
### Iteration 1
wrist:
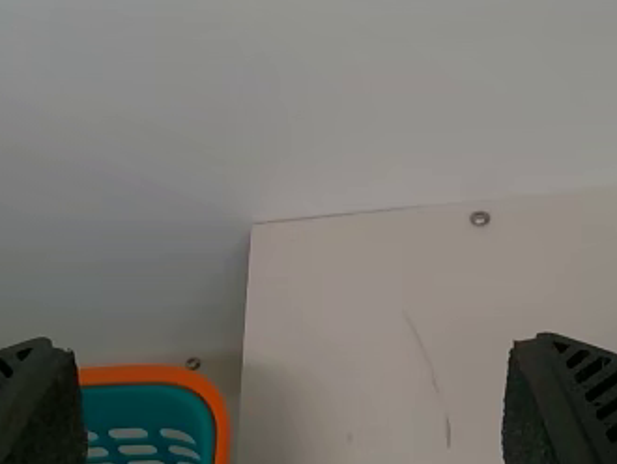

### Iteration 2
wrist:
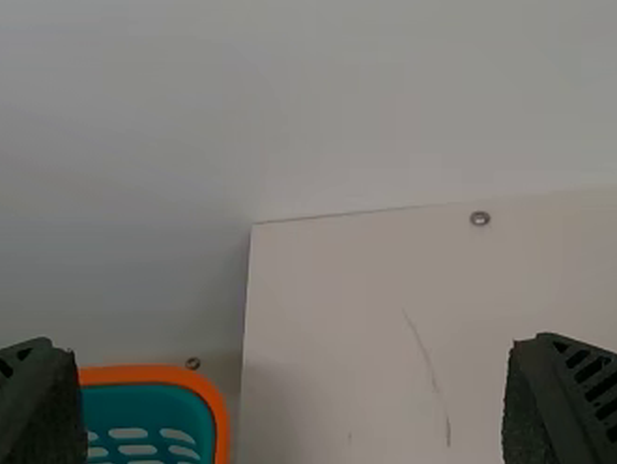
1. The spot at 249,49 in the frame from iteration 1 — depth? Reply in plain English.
Estimated at 46 centimeters.
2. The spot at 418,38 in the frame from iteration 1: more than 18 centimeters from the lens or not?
yes
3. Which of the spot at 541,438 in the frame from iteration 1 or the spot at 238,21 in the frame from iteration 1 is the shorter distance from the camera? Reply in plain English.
The spot at 541,438 in the frame from iteration 1, I think.
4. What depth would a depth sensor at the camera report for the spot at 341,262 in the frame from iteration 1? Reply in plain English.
That's 52 centimeters.
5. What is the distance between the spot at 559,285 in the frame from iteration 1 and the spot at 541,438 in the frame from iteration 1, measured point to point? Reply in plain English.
Approximately 40 centimeters.
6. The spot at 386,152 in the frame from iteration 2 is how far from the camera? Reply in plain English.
Maybe 51 centimeters.
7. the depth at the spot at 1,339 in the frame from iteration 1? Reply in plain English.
About 66 centimeters.
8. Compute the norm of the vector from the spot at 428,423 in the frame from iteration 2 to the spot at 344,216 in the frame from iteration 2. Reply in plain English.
My estimate is 18 centimeters.
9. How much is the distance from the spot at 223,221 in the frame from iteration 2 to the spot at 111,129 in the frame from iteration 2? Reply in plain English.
My estimate is 11 centimeters.
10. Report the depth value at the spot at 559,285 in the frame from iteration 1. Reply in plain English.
47 centimeters.
